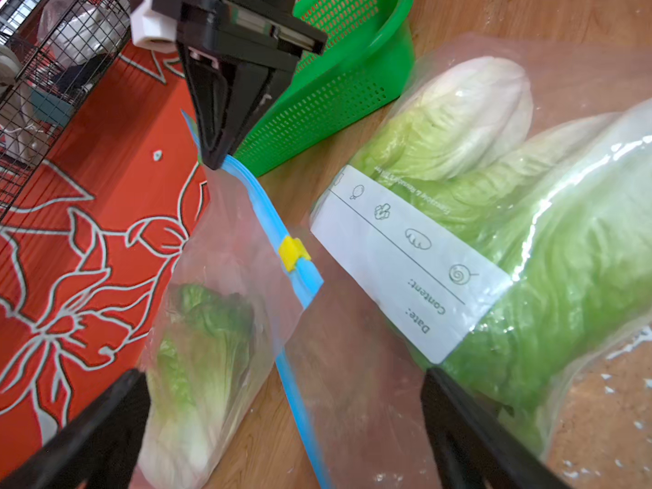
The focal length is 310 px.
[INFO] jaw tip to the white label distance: 0.099 metres
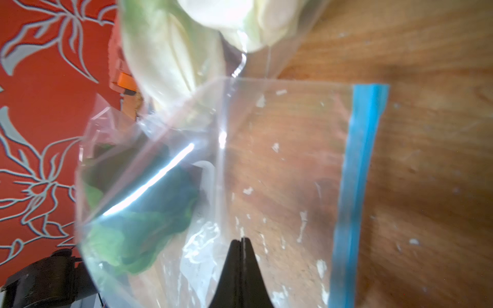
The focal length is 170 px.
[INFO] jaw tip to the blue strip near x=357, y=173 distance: 0.077 metres
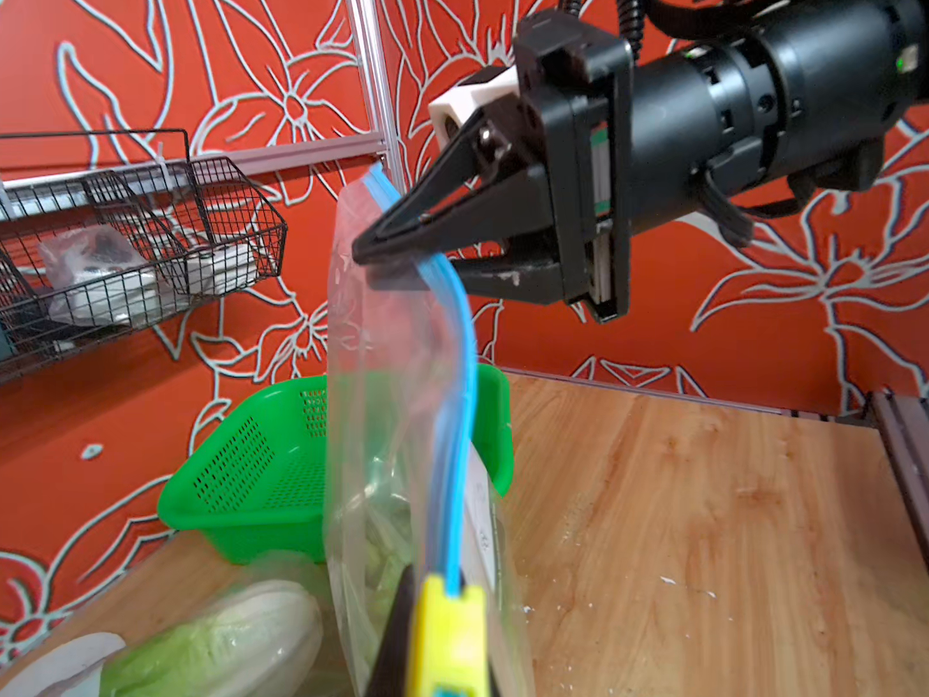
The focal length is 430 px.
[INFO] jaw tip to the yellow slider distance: 0.026 metres
